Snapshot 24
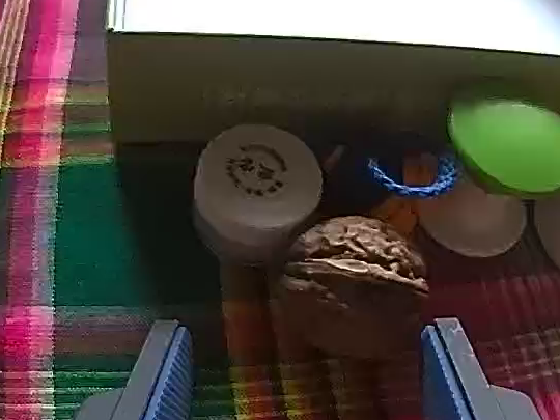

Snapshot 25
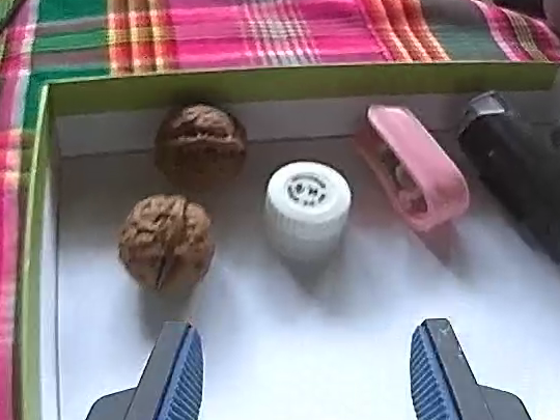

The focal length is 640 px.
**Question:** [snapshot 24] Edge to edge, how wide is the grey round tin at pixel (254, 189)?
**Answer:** That'd be about 1.2 inches.

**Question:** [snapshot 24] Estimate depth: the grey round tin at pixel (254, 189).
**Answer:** Estimated at 5.2 inches.

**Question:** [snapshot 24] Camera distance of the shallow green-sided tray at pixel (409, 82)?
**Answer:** Approximately 5.8 inches.

